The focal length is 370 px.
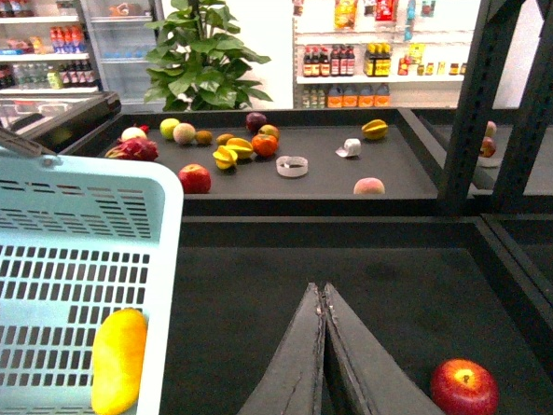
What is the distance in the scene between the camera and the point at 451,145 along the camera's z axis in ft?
2.467

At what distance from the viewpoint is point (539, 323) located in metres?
0.568

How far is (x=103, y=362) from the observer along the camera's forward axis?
15.57 inches

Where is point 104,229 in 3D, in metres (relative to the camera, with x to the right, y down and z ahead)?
(-0.217, 0.028, 0.470)

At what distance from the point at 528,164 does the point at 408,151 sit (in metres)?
0.507

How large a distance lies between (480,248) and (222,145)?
88.9cm

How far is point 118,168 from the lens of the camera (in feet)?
1.164

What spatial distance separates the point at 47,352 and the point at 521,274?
0.741 meters

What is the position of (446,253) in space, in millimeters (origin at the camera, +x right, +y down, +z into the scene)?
(366, 99, 793)

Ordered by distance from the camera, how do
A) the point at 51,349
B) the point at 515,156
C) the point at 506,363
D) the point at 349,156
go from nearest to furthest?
1. the point at 51,349
2. the point at 506,363
3. the point at 515,156
4. the point at 349,156

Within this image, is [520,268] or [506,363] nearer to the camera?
[506,363]

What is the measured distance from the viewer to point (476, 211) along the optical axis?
0.869 meters

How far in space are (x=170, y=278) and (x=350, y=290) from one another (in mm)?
460

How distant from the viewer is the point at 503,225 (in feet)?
2.620

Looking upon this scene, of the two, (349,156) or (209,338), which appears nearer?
(209,338)

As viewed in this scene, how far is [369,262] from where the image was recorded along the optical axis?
775 millimetres

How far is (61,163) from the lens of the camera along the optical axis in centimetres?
34.7

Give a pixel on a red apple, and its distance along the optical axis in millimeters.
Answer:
[463,391], 469 millimeters
